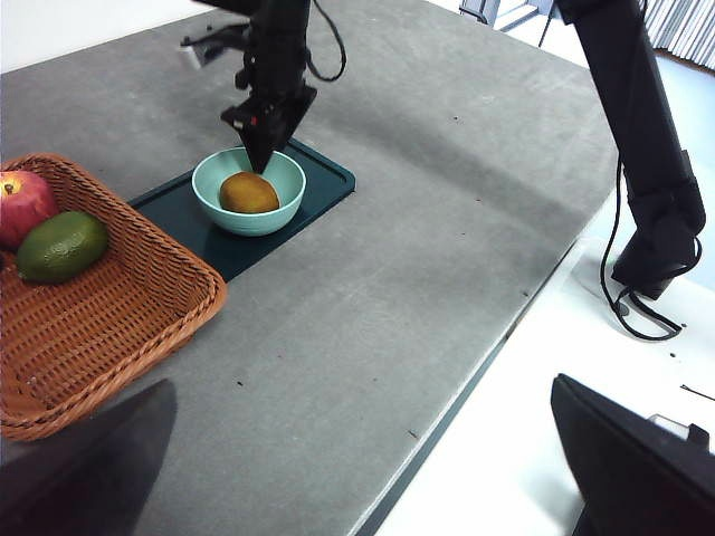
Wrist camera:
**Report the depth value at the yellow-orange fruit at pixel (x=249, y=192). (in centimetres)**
55.5cm

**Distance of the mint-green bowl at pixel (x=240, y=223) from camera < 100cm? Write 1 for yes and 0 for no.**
1

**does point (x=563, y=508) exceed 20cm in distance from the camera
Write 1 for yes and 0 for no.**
1

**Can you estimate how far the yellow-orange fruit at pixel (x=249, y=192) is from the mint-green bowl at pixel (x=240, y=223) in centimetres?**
4.0cm

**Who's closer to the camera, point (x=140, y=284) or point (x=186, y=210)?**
point (x=140, y=284)

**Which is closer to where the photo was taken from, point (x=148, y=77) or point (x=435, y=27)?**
point (x=148, y=77)

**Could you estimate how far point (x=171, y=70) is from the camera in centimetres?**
79.9cm

